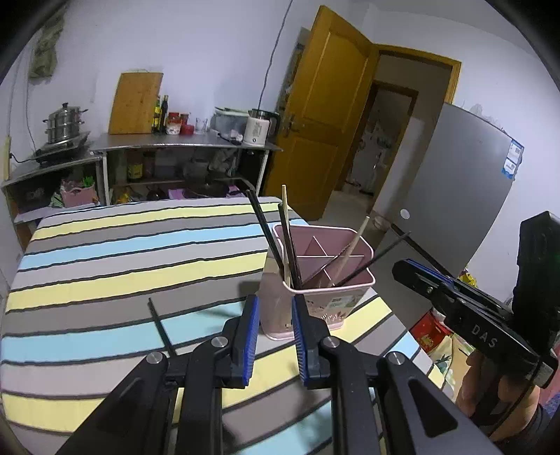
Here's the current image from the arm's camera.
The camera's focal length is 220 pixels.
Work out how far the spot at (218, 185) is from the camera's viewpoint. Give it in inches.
53.1
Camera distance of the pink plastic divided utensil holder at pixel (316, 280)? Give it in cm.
30.5
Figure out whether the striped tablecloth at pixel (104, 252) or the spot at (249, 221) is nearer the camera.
striped tablecloth at pixel (104, 252)
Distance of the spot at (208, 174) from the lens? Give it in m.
1.450
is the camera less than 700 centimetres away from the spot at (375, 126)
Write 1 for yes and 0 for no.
1
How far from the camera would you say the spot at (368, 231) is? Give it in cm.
242.6
